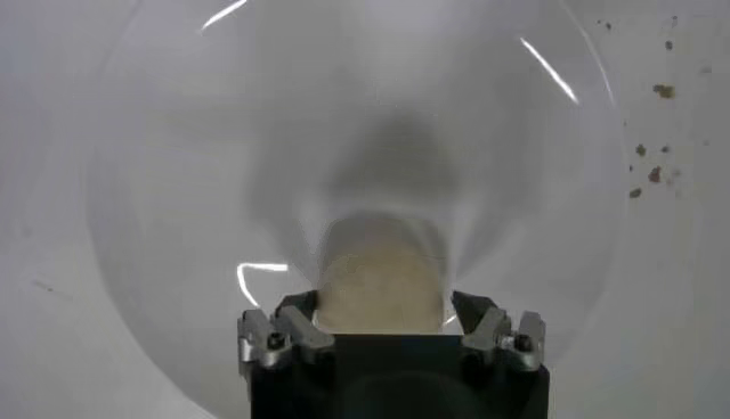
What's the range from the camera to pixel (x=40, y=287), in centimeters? 22.9 centimeters
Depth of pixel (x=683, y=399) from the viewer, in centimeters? 25.5 centimeters
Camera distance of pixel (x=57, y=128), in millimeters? 223 millimeters
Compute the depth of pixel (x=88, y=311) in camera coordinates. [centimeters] 23.2 centimeters
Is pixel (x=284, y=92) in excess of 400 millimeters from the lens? no
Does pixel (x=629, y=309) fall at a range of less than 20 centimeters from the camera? no
